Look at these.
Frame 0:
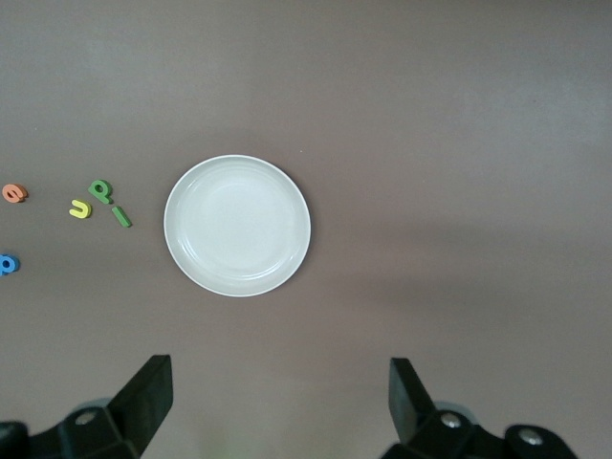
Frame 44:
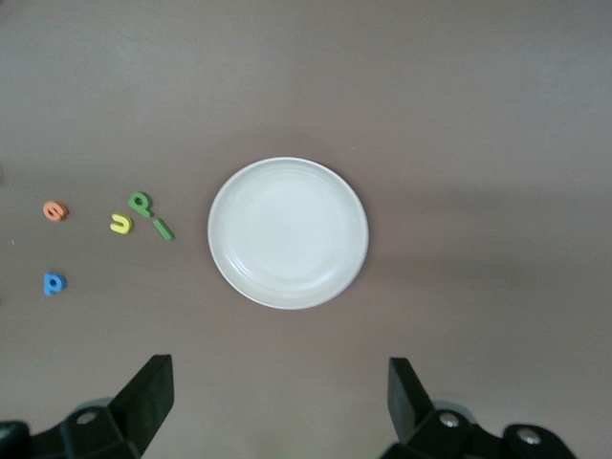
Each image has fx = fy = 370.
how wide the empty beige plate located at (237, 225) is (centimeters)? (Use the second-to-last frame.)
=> Roughly 20.1 cm.
